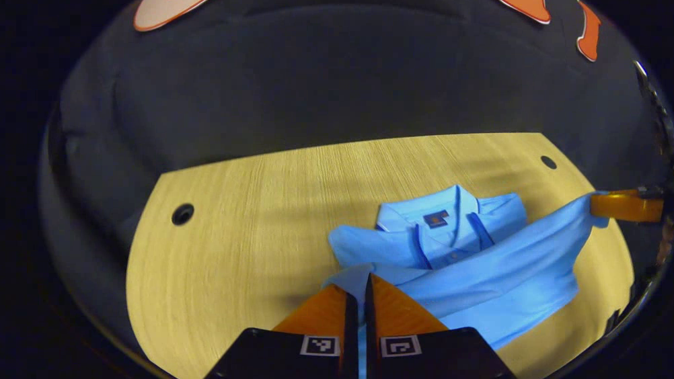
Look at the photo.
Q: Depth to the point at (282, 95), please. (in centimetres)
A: 28.1 centimetres
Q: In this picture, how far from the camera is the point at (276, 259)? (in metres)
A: 0.277 metres
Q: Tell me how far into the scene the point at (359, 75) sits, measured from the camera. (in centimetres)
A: 26.3 centimetres
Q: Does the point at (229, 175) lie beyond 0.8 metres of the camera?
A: No
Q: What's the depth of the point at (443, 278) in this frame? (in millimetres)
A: 176 millimetres
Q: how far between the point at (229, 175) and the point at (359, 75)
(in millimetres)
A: 333 millimetres
